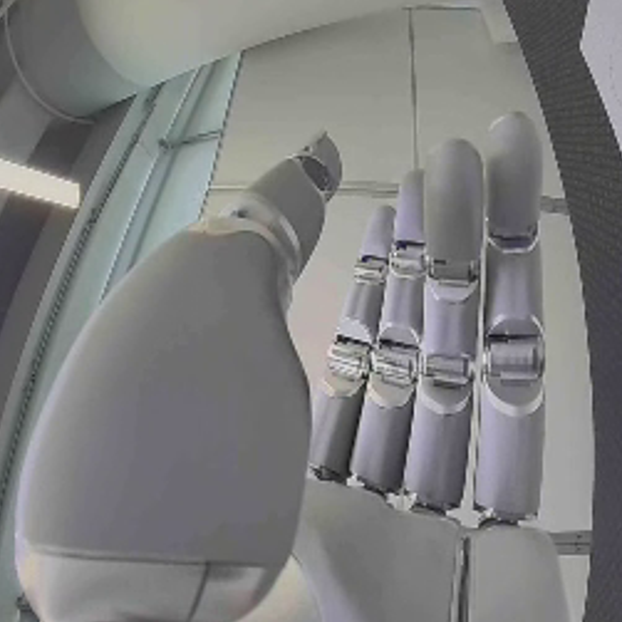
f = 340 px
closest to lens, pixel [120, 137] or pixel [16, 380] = pixel [16, 380]
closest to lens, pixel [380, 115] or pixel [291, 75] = pixel [380, 115]
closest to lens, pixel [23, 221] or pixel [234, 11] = pixel [234, 11]
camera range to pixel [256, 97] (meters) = 1.54
